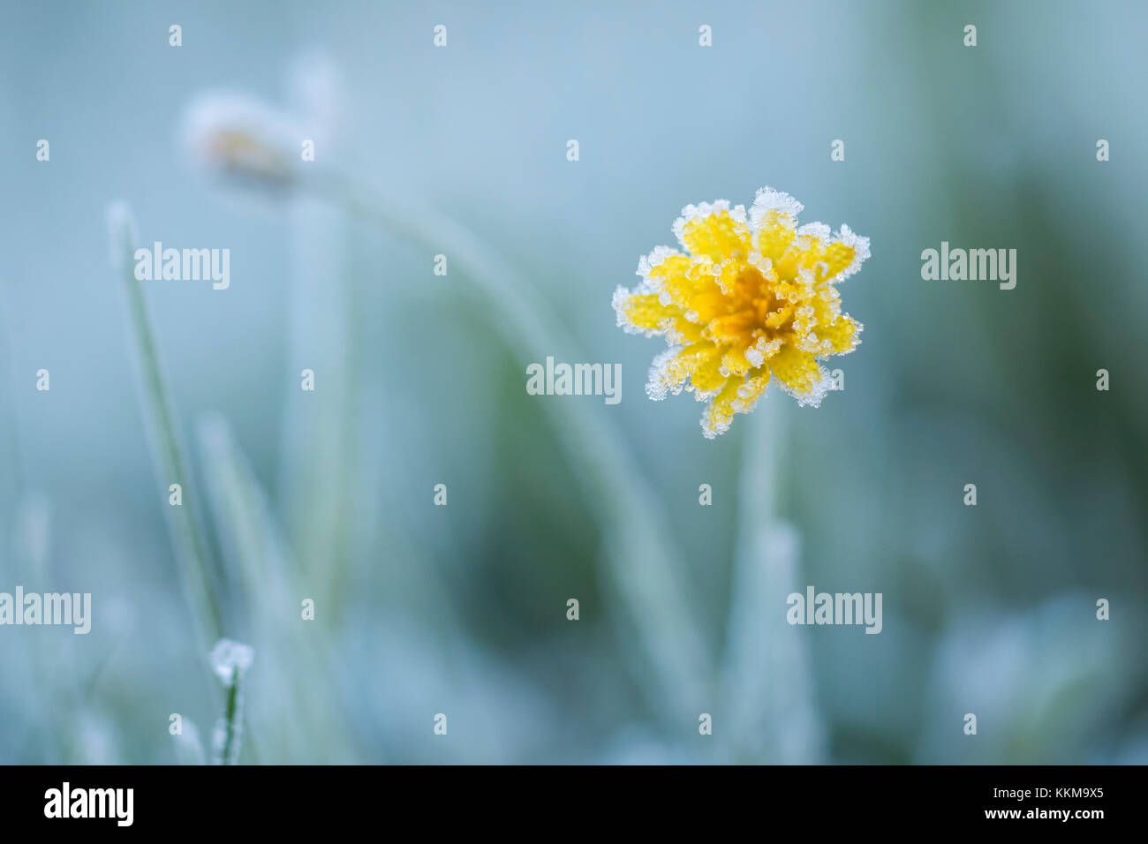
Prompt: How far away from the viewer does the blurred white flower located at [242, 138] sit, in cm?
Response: about 16.1cm

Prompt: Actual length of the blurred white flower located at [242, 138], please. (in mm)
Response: about 12mm

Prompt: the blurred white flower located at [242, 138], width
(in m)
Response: about 0.008m

